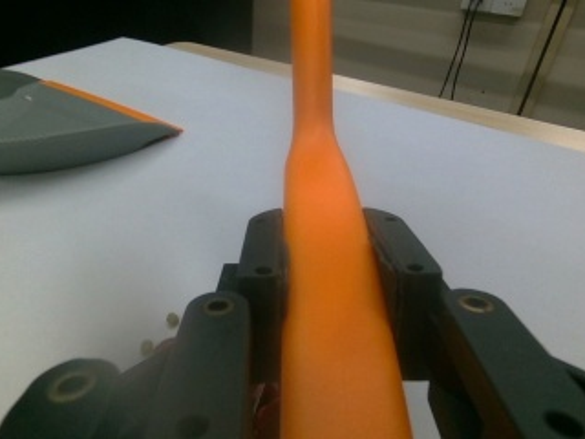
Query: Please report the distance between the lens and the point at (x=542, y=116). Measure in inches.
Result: It's about 49.3 in away.
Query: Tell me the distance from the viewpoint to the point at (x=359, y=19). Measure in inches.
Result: Estimated at 52.3 in.
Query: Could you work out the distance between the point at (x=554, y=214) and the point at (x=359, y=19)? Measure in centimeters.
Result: Looks like 128.5 cm.
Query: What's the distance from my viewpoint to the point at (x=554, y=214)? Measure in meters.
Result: It's about 0.234 m away.
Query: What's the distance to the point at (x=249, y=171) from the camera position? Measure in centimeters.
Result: Roughly 26.3 cm.
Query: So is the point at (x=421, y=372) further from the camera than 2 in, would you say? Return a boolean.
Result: true
